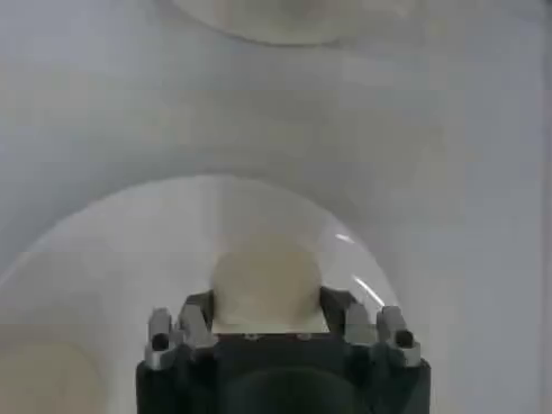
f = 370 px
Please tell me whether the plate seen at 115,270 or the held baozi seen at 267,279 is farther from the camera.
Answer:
the plate
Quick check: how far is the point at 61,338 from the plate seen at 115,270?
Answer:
5.1 cm
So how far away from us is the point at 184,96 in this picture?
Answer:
25.6 cm
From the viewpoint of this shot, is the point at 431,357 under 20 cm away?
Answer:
nope
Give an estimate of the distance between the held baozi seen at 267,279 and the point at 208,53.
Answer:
17.1 cm
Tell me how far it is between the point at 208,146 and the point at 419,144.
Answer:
18.1 cm
